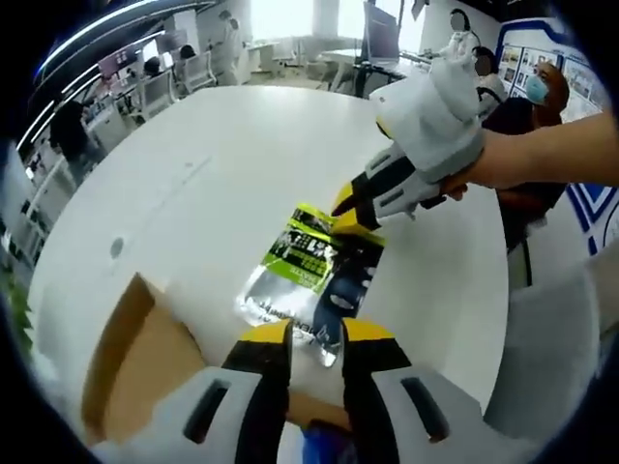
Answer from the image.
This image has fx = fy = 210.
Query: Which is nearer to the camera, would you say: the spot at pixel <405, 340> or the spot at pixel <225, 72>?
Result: spot at pixel <405, 340>
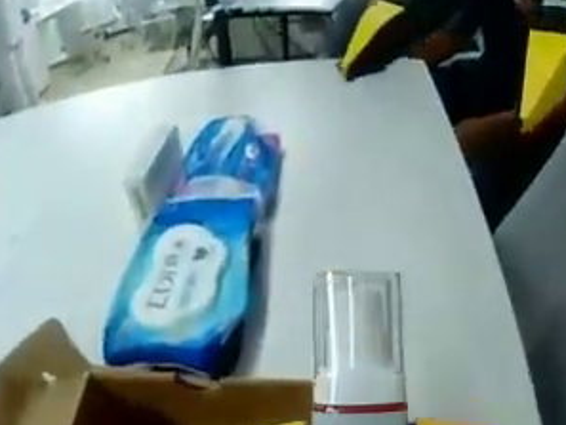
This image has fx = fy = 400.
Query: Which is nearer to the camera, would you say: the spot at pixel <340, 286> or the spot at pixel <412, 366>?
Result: spot at pixel <340, 286>
